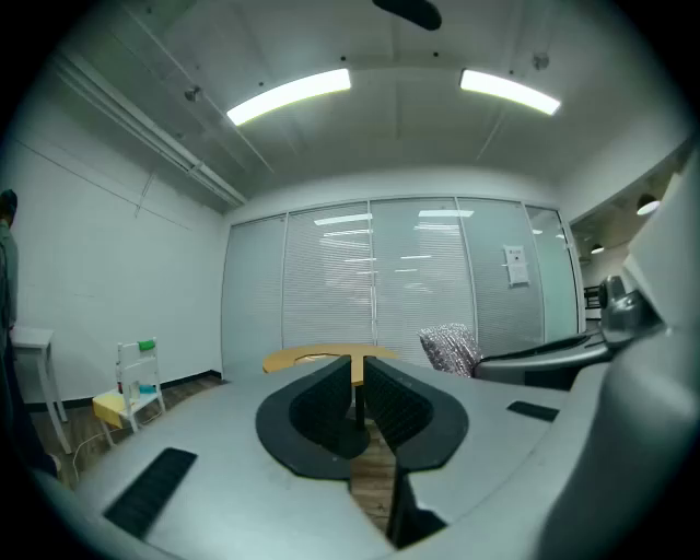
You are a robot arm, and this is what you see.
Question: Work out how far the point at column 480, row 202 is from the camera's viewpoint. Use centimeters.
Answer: That's 171.2 cm.

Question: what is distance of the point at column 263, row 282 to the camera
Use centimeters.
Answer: It's roughly 198.0 cm from the lens.

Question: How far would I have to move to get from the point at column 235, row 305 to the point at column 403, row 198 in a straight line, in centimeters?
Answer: I'd say 263.0 cm.

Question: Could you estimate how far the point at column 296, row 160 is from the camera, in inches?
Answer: It's about 90.4 in away.

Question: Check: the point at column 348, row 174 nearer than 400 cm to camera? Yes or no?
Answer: yes

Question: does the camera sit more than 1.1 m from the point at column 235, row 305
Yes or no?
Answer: yes

